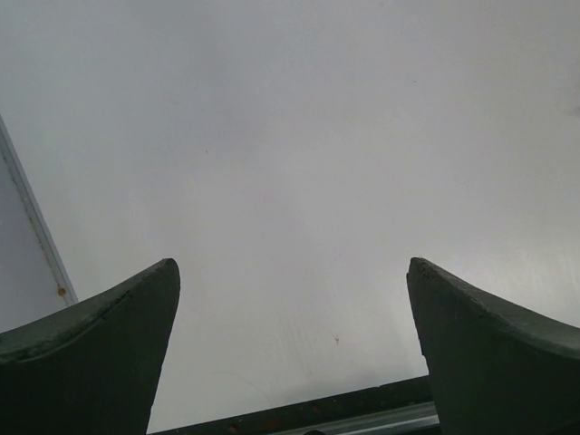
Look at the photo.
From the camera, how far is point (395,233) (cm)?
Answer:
approx. 30.9 centimetres
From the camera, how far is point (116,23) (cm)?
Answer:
approx. 32.7 centimetres
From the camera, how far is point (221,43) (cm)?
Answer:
approx. 31.2 centimetres
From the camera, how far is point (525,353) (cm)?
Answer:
approx. 7.2 centimetres
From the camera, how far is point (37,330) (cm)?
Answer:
approx. 8.2 centimetres
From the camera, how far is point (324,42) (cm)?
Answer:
approx. 29.6 centimetres
